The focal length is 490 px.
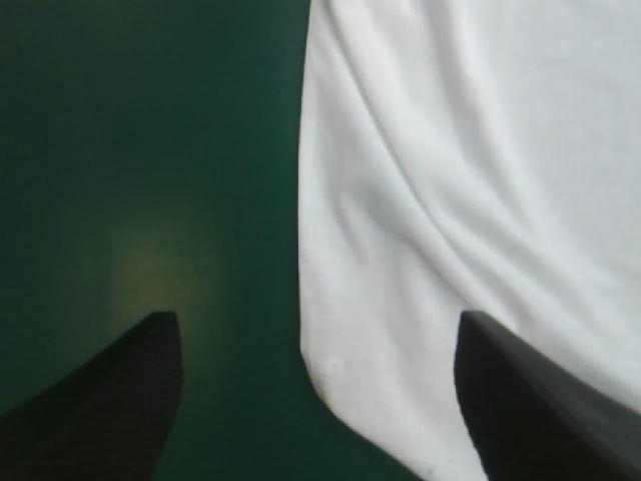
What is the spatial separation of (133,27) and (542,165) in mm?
228

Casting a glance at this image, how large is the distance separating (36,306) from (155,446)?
21.5cm

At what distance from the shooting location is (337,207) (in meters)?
0.26

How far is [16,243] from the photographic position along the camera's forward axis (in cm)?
28.0

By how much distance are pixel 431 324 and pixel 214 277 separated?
0.393 feet

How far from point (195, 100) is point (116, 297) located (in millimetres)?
117

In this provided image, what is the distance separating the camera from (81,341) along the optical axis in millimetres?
280

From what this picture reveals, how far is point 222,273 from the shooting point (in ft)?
0.89

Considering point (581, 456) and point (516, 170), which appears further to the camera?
point (516, 170)

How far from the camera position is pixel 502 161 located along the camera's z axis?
25.7cm

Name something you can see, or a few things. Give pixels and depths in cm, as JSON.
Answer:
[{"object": "T-shirt", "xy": [481, 180], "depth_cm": 25.8}]

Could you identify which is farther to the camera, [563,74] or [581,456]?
[563,74]

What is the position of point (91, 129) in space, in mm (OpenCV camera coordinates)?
(-124, -48, 276)

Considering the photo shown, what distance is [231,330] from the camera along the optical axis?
273 mm

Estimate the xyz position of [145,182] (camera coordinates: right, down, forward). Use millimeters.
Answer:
(-93, -18, 272)

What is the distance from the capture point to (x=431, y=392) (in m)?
0.27

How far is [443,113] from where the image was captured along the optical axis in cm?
25.6
